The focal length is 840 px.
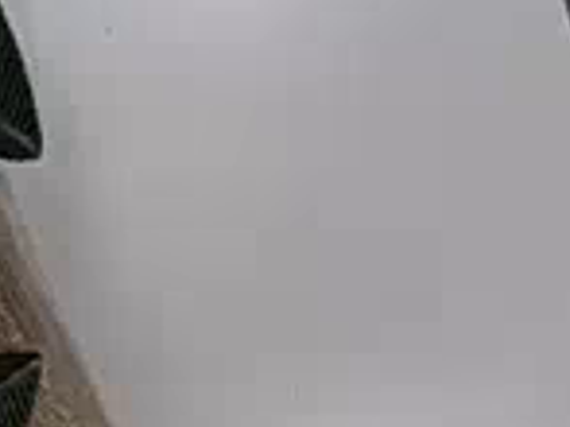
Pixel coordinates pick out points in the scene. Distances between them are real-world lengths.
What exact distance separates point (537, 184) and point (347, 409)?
11.1cm

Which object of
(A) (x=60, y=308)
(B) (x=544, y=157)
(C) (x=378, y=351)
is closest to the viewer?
(A) (x=60, y=308)

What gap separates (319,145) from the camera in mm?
252

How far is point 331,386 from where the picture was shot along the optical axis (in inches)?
9.74

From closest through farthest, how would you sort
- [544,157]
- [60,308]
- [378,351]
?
[60,308] → [378,351] → [544,157]

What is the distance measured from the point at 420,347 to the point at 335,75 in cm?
8.9

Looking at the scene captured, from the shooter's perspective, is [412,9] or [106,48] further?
[412,9]

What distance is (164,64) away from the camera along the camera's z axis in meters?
0.229

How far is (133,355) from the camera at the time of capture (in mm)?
217

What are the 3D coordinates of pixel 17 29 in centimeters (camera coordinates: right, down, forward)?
(-6.4, -4.4, 21.0)

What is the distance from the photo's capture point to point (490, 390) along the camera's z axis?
279 millimetres

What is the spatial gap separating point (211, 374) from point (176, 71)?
82mm

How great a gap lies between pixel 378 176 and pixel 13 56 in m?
0.123

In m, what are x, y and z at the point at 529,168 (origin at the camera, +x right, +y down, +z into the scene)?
(0.088, -0.016, 0.298)

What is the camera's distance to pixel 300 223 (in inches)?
9.70

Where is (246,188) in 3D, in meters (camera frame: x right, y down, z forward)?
(-0.010, -0.007, 0.238)

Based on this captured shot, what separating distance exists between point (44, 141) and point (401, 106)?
11.4 centimetres

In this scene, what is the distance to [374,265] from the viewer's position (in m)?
0.259

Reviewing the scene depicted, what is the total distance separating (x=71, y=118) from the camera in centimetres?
21.5

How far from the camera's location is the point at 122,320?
21.7 cm

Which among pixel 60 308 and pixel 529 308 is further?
pixel 529 308

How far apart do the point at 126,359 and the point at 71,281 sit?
0.080 feet

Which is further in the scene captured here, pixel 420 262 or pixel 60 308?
pixel 420 262
